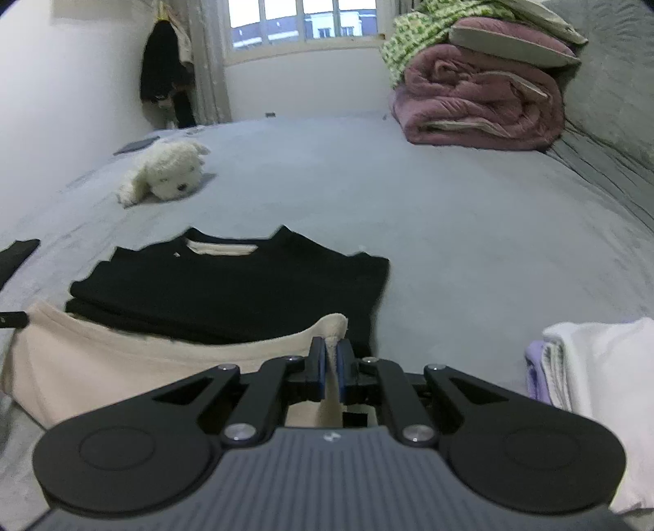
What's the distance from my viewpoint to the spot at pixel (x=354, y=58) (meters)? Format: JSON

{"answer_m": 1.96}

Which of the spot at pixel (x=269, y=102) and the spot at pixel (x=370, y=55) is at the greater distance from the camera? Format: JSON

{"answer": "spot at pixel (x=269, y=102)"}

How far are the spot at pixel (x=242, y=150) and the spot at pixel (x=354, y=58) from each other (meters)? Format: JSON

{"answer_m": 1.79}

